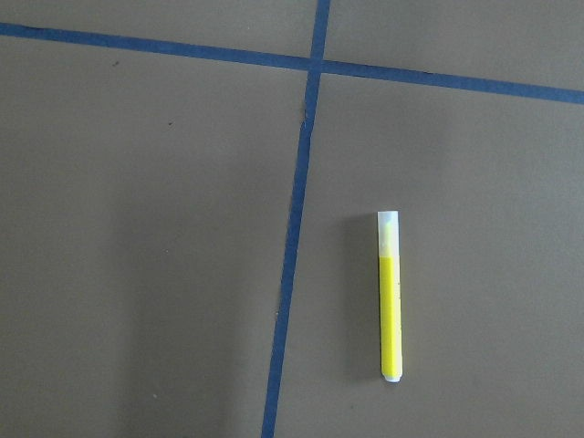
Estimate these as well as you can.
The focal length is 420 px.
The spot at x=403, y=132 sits 34.0 cm from the camera.
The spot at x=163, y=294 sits 34.3 cm from the camera.
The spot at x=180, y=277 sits 34.3 cm from the camera.
